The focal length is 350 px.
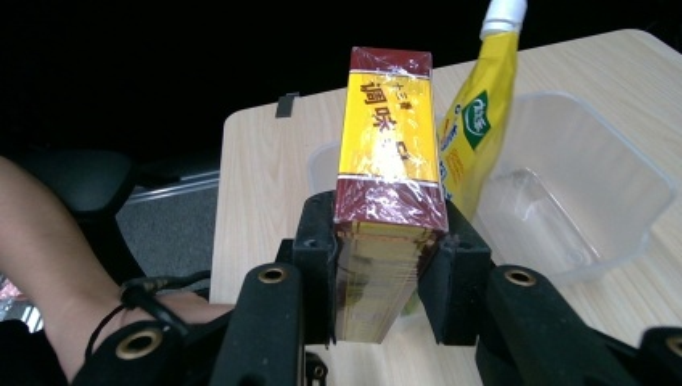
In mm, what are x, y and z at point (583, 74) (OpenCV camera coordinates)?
(312, -153, 447)

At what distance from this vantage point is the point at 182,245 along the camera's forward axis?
1164mm

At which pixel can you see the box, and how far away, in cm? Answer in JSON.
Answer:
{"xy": [390, 151], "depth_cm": 8.4}

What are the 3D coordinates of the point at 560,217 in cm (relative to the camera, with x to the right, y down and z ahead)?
(20.5, 2.3, 32.4)

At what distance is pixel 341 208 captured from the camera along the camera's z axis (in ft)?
0.245

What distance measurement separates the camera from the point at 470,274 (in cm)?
7.2

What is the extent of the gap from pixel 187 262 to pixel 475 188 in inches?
43.40

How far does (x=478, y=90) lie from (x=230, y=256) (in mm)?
274

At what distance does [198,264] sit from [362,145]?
1.148 meters

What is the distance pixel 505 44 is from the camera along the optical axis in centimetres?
18.7

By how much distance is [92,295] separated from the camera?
24.2 centimetres

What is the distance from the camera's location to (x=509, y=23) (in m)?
0.194

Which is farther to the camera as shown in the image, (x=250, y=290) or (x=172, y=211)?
(x=172, y=211)

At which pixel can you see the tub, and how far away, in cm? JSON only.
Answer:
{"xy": [600, 188], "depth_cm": 28.4}

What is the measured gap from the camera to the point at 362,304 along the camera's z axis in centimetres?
10.9

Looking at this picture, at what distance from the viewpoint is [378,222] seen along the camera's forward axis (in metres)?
0.073

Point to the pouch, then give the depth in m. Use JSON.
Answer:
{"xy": [481, 121], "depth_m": 0.183}

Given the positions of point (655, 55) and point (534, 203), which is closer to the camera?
point (534, 203)

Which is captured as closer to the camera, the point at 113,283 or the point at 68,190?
the point at 113,283

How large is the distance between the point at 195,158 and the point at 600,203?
4.060 feet
